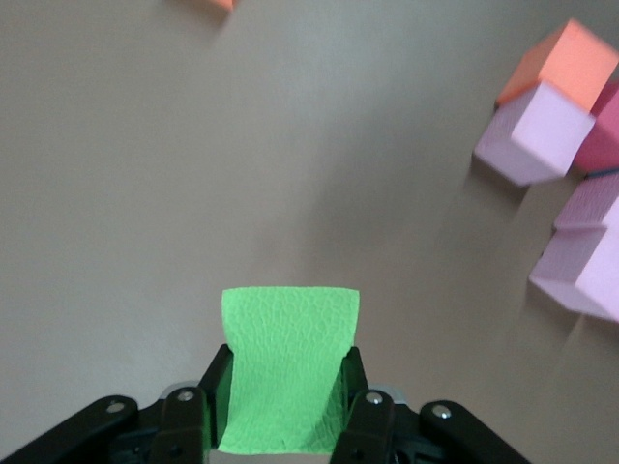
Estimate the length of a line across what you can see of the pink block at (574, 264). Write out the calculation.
Actual size ~ 8.1 cm
Endpoints: (574, 230), (574, 310)
Size in the image = 310 - 230 = 80 px
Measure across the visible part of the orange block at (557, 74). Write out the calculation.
Actual size ~ 8.2 cm
Endpoints: (524, 54), (596, 98)
Size in the image = sqrt((596 - 524)**2 + (98 - 54)**2) = 84 px
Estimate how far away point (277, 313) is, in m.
0.153
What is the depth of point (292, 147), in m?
0.355
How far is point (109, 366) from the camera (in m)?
0.331
